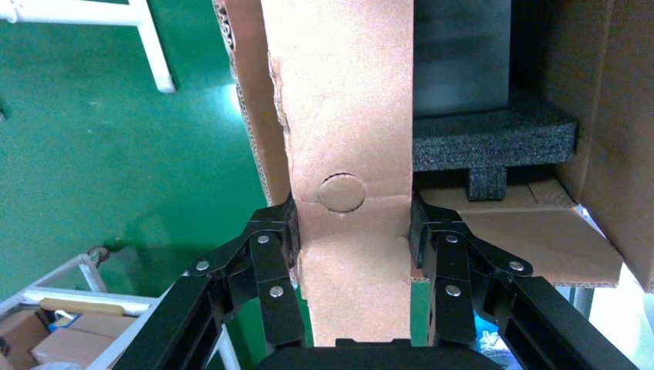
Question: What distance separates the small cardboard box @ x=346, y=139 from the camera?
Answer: The small cardboard box @ x=346, y=139 sits about 5.6 inches away.

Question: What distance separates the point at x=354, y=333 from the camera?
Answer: The point at x=354, y=333 sits about 7.1 inches away.

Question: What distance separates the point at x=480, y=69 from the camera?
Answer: The point at x=480, y=69 sits about 16.1 inches away.

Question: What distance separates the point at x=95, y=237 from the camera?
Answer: The point at x=95, y=237 sits about 68.0 inches away.

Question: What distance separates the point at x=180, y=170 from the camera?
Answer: The point at x=180, y=170 sits about 54.2 inches away.

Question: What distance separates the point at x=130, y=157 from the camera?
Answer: The point at x=130, y=157 sits about 55.7 inches away.

